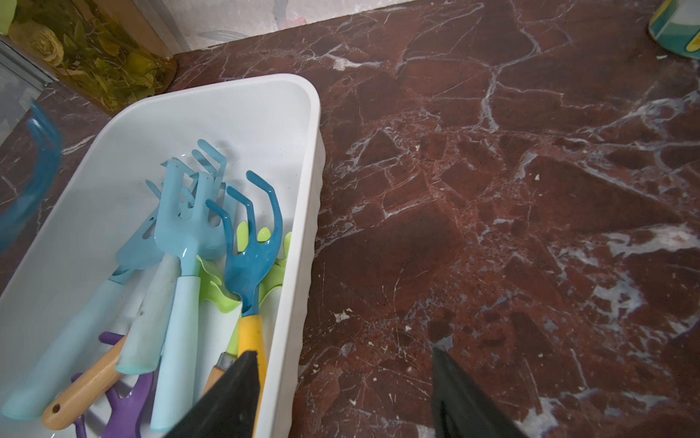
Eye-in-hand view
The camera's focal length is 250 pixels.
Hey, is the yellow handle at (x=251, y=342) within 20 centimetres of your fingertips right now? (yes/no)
yes
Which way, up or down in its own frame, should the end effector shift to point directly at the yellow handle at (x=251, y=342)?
down
